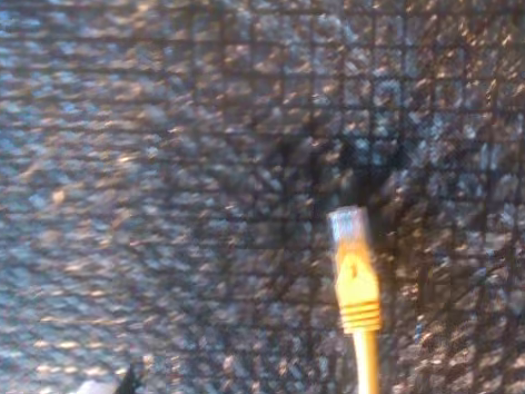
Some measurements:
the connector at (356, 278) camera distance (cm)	20
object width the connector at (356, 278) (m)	0.01
